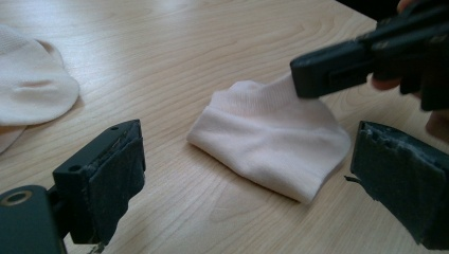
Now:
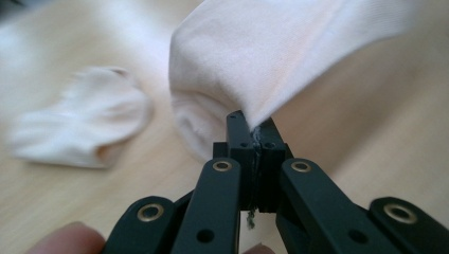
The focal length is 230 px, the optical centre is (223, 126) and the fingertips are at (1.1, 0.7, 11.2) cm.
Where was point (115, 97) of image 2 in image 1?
[32, 71]
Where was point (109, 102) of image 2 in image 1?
[24, 75]
